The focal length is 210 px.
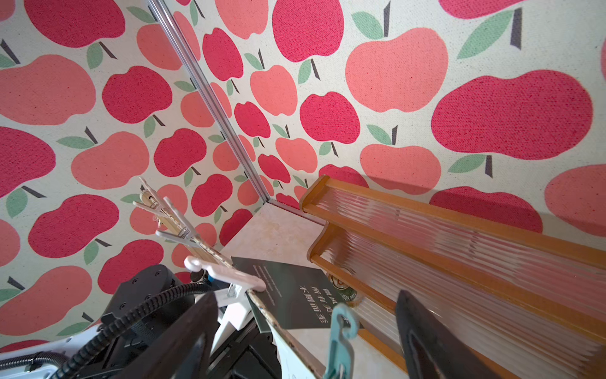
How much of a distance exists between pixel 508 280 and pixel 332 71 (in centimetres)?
44.8

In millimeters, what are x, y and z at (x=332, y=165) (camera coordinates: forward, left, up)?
(652, -86, 50)

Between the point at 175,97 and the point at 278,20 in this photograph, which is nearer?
the point at 278,20

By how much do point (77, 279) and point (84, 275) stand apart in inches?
0.67

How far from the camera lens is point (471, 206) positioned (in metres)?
0.456

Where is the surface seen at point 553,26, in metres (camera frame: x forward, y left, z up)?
(0.261, -0.308, 0.180)

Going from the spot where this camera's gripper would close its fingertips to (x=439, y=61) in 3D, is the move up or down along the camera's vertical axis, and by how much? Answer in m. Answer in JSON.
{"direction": "up", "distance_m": 0.237}

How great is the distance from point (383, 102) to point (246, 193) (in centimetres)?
76.9

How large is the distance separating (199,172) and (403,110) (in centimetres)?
75.7

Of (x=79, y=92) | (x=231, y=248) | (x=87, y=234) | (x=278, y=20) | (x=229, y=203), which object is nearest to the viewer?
(x=278, y=20)

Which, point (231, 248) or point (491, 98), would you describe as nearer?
point (491, 98)

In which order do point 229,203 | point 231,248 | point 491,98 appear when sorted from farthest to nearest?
point 229,203 → point 231,248 → point 491,98

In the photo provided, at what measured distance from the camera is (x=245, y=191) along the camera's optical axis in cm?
102.7

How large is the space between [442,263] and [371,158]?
29.5 centimetres

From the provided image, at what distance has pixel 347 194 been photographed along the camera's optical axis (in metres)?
0.479

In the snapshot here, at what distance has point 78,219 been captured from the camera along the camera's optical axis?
618mm

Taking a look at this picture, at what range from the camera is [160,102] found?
28.01 inches

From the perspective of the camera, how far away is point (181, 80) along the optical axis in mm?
750

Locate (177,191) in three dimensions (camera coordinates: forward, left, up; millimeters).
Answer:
(800, 481, -31)

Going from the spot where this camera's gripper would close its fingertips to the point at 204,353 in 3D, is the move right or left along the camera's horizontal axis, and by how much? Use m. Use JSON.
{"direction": "left", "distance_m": 0.042}

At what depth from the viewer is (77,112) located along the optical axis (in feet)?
1.894

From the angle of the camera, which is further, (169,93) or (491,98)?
(169,93)

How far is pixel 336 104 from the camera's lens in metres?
0.518

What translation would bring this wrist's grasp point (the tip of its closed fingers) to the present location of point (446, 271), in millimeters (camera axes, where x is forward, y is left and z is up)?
(206, -201, -66)

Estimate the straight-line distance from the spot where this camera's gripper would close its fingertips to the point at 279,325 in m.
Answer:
0.094

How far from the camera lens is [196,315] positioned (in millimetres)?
81

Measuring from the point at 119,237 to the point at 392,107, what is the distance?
88.9 cm
